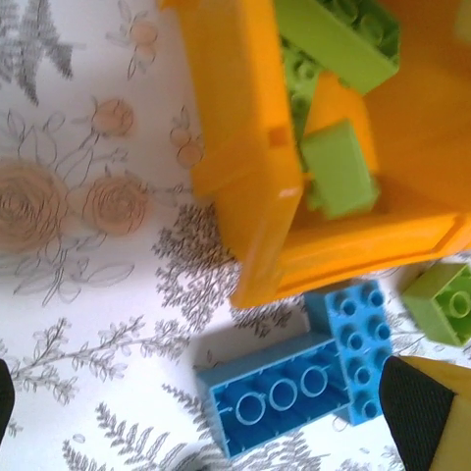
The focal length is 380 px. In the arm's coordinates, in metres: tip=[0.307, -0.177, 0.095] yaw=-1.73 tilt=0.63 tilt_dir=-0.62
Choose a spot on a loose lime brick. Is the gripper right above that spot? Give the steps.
Loose lime brick: pixel (449, 302)
Going straight down, the gripper lands at: (140, 331)
Gap right in the image ≈ 0.154 m
Gap up in the image ≈ 0.008 m
Image right, in the arm's axes = (cos(yaw), sin(yaw)) = (cos(-1.73), sin(-1.73)) = (-0.159, -0.987)
Image up, in the arm's axes = (-sin(yaw), cos(yaw)) = (0.987, -0.159)
Move = gap right × image right + gap up × image up = 0.154 × (-0.159, -0.987) + 0.008 × (0.987, -0.159) = (-0.017, -0.153) m
Goal = tip + move = (0.307, -0.177) + (-0.017, -0.153) = (0.290, -0.330) m
Length of the move = √((-0.017)² + (-0.153)²) = 0.154 m
Lined up (within 0.02 m)? 0.154 ≥ 0.02, so no
